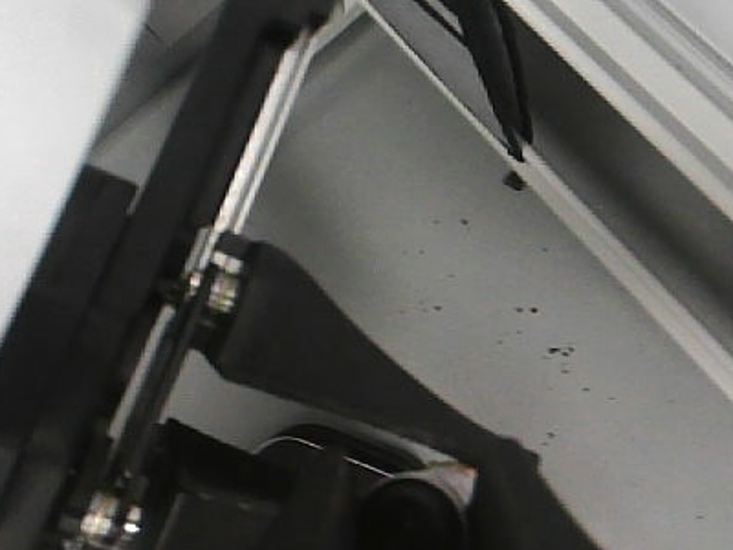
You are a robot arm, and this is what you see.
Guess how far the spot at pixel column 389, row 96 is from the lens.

approx. 1.227 m

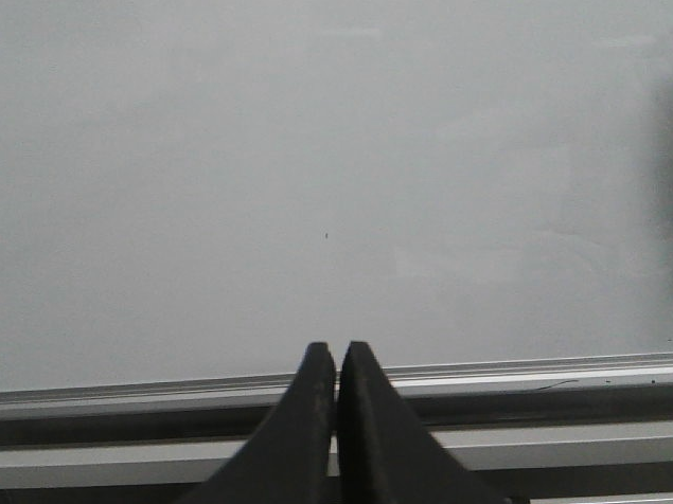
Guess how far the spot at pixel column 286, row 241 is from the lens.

approx. 0.281 m

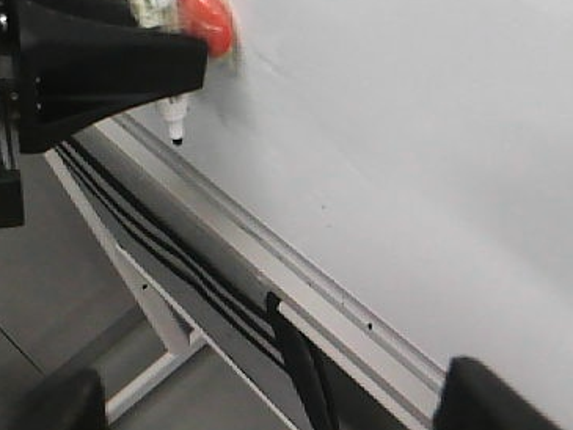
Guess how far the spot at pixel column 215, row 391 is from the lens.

approx. 1.310 m

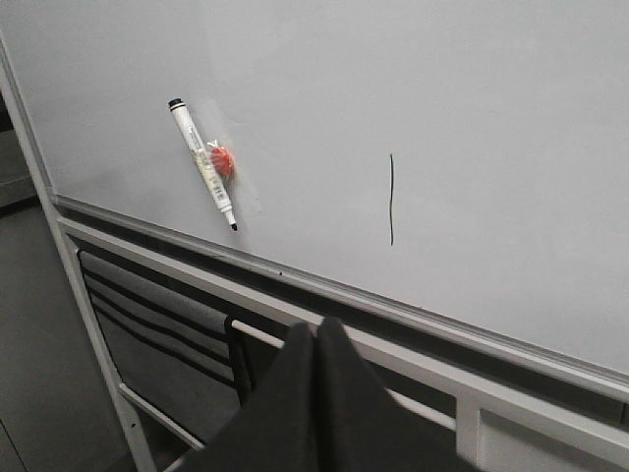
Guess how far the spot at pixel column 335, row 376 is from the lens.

approx. 0.085 m

